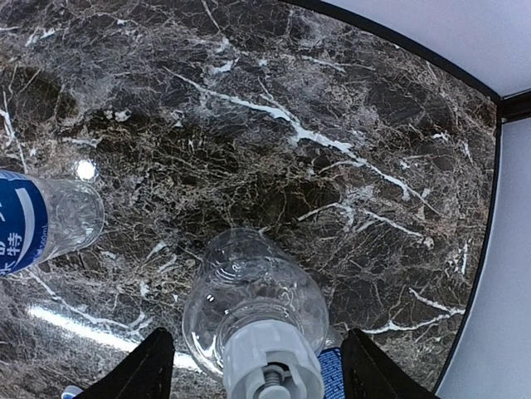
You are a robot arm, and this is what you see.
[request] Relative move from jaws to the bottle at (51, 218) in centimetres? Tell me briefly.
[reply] 13.1 cm to the left, 1.4 cm up and 6.5 cm forward.
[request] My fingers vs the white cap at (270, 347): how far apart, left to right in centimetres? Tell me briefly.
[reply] 0.4 cm to the right, approximately.
